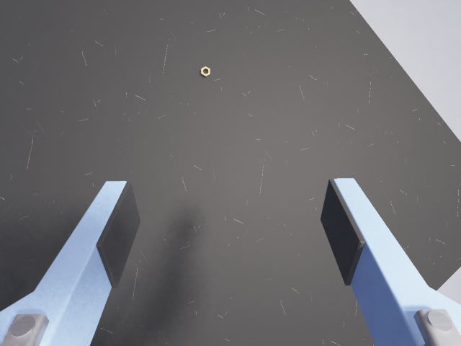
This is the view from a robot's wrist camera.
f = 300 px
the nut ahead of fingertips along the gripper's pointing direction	0.247 m.
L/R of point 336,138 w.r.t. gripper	Right.
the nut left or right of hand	Left.
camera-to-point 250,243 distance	0.324 m.
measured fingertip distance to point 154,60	0.262 m.
